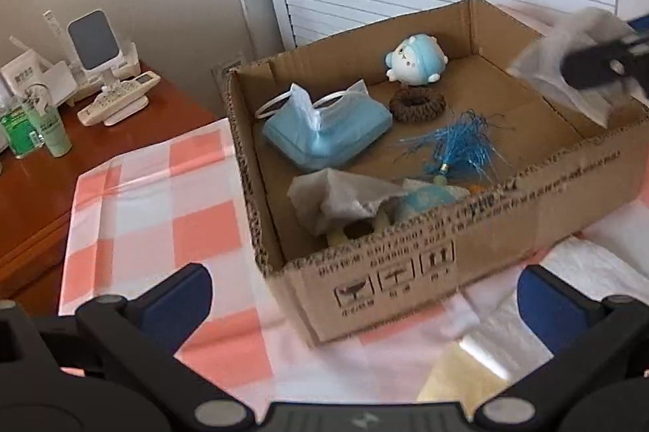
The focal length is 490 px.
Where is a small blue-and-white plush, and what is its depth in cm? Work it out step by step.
Position in the image: (415, 59)
Edge pixels: (386, 76), (442, 51)
Apparent size = sqrt((442 - 386)**2 + (76 - 51)**2) = 61 px
Physical size ~ 5.6 cm
Distance = focal length * physical size / apparent size = 490 * 5.6 / 61 = 45.0 cm
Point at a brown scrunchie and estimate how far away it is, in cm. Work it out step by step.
Position in the image: (419, 106)
Edge pixels: (388, 105), (446, 105)
Apparent size = 446 - 388 = 58 px
Physical size ~ 4.9 cm
Distance = focal length * physical size / apparent size = 490 * 4.9 / 58 = 41.4 cm
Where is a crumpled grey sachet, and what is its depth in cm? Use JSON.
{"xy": [333, 199], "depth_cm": 29.0}
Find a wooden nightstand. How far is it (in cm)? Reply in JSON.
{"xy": [16, 199], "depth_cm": 53.6}
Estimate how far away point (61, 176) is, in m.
0.56
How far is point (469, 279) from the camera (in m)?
0.28
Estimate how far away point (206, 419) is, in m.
0.06
